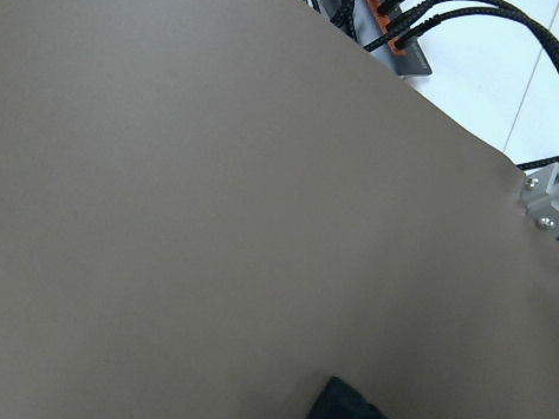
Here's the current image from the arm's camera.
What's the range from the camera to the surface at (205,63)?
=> 11.7 in.
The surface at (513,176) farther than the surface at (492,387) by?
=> 1.8 in.
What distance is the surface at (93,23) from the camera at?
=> 11.0 in.
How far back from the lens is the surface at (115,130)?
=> 10.6 in.
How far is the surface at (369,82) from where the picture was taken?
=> 13.2 in.
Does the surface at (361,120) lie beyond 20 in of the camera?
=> No.
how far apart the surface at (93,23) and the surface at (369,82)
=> 6.3 in.
